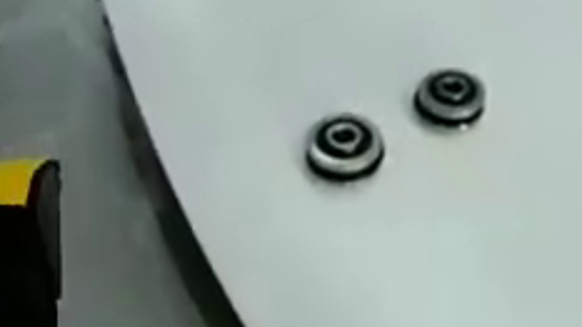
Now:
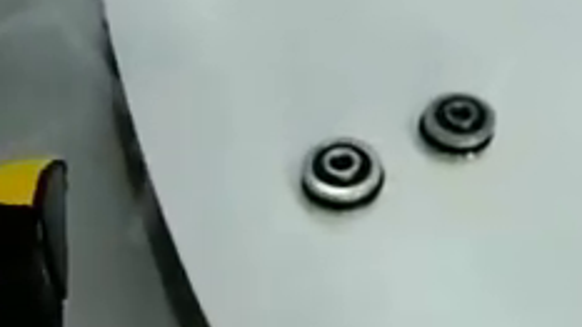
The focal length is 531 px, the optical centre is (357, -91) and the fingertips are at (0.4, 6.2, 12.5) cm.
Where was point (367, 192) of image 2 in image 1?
[368, 163]
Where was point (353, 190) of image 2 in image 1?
[355, 162]
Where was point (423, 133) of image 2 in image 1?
[417, 106]
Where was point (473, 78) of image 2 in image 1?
[462, 57]
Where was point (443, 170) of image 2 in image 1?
[439, 142]
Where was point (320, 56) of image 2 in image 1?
[315, 41]
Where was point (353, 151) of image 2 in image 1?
[354, 125]
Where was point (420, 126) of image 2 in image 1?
[415, 100]
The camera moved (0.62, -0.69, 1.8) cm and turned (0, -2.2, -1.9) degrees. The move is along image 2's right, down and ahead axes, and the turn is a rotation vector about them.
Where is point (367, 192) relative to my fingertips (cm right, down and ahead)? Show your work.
Match in image 1: (368, 163)
Lens distortion: too large to triangulate
Estimated depth: about 23.8 cm
Right of the camera: about 0.5 cm
Down from the camera: about 14.1 cm
From the fingertips = (right, down, depth) - fingertips = (0.5, 14.1, 23.8) - (0.4, 6.2, 12.5) = (0.1, 7.9, 11.3) cm
Is that point where the fingertips would close? no
